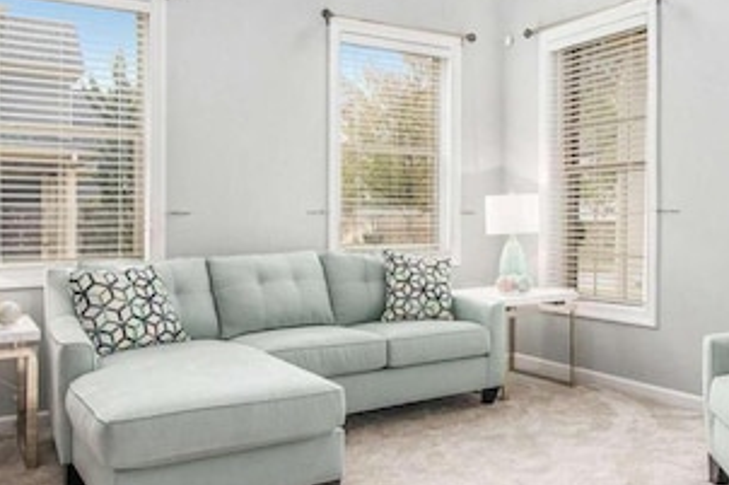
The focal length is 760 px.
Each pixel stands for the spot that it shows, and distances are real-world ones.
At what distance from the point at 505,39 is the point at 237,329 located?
9.67 feet

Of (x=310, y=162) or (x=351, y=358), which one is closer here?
(x=351, y=358)

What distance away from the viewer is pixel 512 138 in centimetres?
549

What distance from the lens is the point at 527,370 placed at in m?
5.26

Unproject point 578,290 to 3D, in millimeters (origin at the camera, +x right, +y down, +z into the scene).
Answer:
(1443, 326, 4986)

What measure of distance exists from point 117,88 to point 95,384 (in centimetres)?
211

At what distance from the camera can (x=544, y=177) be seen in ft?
17.1

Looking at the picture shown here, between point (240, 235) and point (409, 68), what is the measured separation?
1.70m

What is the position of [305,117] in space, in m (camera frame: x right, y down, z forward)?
(-0.35, -0.78, 4.85)

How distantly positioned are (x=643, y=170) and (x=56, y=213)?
335 centimetres

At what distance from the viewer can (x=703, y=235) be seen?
4.04 m

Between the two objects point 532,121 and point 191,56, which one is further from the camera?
point 532,121

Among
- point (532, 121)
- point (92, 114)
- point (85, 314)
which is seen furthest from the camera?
point (532, 121)

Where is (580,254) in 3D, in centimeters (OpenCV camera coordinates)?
(147, 8, 501)

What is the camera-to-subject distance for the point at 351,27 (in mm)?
5015

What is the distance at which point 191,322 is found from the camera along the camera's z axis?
399 cm

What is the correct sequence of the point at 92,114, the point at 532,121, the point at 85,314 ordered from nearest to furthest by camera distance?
1. the point at 85,314
2. the point at 92,114
3. the point at 532,121

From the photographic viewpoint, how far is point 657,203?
14.1 feet

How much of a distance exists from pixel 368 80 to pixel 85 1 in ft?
5.73

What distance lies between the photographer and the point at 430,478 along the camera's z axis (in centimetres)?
309

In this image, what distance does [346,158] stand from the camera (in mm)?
5043

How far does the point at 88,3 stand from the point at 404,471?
2.97m

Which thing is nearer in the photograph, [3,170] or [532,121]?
[3,170]
